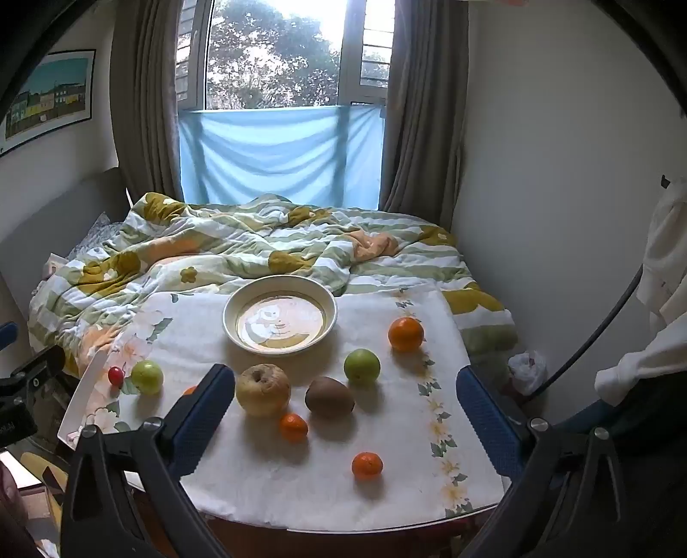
Prompt: Give the depth of the point at (303, 181) relative to the camera.
Response: about 1.540 meters

Prompt: What distance separates the point at (345, 502) from the camera?
Response: about 0.232 meters

Prompt: is the point at (186, 196) further away than 0.6 meters from cam
(yes/no)
Response: yes

